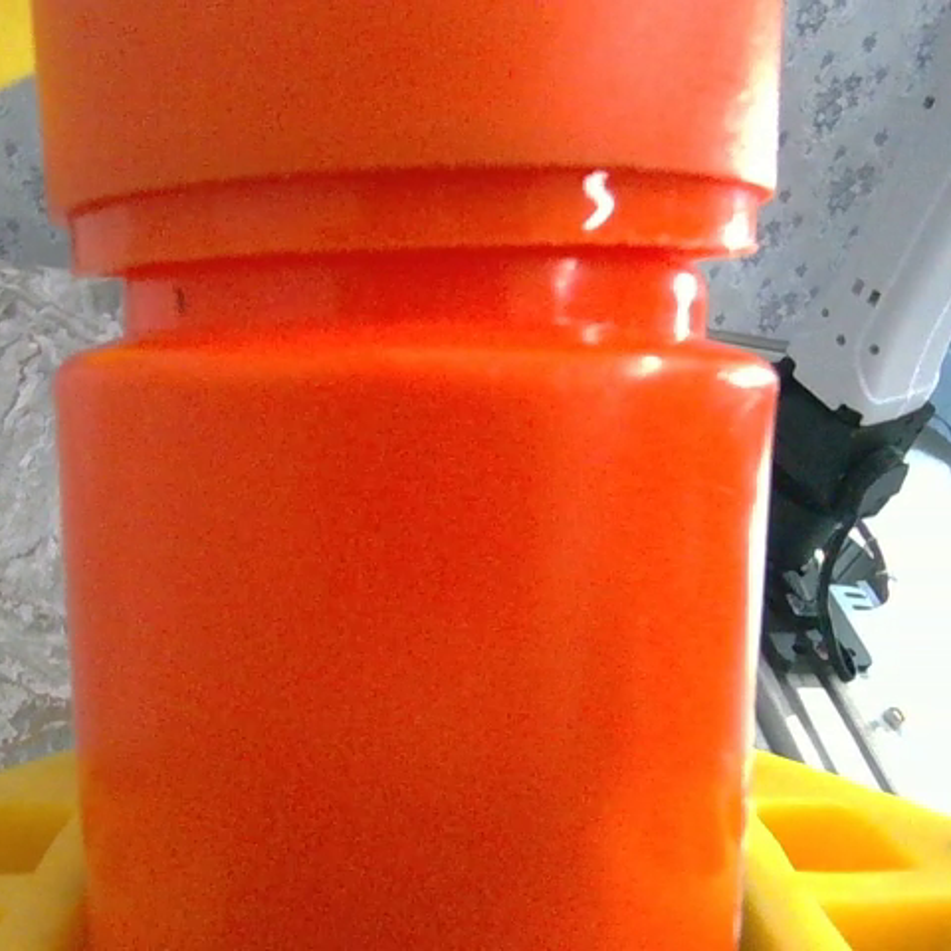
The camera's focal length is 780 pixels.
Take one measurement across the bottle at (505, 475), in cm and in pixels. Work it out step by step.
True size ≈ 4.9 cm
Edge pixels: (62, 475), (767, 475)
Apparent size = 767 - 62 = 705 px
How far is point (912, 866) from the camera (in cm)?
6.1
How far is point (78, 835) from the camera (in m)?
0.066
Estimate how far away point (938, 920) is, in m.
0.056
